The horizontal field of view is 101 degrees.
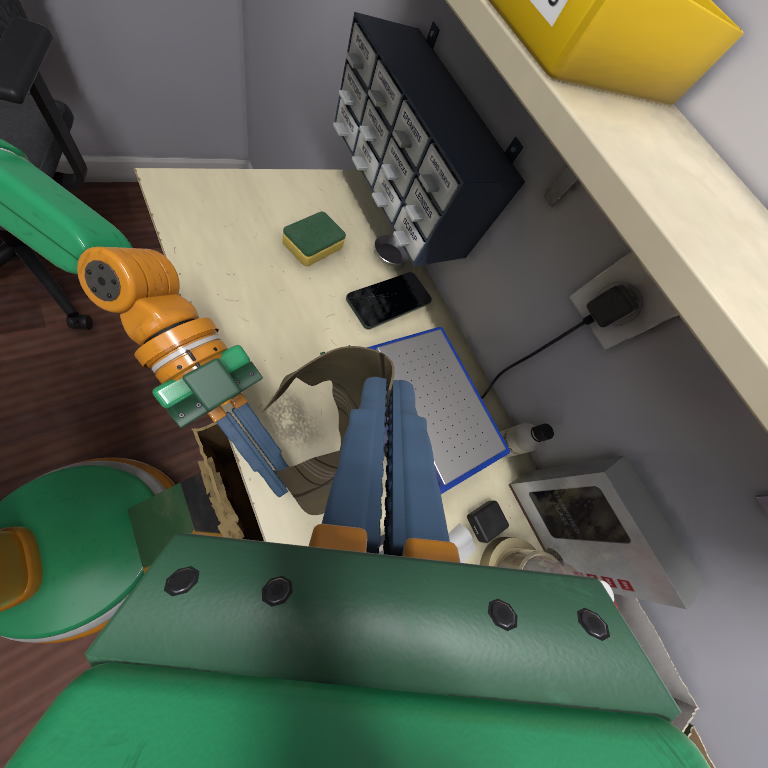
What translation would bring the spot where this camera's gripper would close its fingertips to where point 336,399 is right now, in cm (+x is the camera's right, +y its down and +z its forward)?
(-5.4, 1.2, 17.8)

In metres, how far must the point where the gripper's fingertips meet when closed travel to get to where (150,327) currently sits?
0.221

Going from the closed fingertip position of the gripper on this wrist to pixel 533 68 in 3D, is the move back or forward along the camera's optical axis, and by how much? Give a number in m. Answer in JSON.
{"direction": "forward", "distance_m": 0.037}

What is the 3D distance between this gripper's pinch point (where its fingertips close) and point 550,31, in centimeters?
24.5

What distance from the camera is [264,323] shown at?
48.3cm

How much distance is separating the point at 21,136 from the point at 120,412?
0.726 m

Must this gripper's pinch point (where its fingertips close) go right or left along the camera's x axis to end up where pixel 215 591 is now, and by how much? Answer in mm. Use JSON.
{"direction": "left", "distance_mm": 28}

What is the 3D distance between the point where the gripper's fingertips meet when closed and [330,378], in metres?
0.142

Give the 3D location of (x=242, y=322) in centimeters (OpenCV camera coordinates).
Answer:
(-21.2, -9.2, 47.2)

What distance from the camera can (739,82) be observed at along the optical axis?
0.848 ft

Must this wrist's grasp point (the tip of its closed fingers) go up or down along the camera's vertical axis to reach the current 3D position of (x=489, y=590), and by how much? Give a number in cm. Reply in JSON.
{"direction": "down", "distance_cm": 3.1}

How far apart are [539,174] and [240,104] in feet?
4.653

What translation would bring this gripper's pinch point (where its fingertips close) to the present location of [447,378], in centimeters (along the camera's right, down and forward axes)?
(8.9, -1.3, 28.3)

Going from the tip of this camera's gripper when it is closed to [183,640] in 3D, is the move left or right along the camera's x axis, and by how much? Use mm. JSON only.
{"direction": "left", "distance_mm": 30}

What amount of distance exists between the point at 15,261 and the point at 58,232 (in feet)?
4.321

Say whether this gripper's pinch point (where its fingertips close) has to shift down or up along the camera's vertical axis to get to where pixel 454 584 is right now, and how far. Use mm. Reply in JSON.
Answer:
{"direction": "down", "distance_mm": 30}

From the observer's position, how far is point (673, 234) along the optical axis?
177 millimetres

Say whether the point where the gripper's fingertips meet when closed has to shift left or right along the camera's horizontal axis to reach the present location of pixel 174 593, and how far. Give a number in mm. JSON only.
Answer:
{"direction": "left", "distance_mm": 34}

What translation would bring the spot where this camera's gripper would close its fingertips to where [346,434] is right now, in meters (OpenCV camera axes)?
(-0.015, 0.013, -0.056)

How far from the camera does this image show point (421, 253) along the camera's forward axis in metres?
0.477
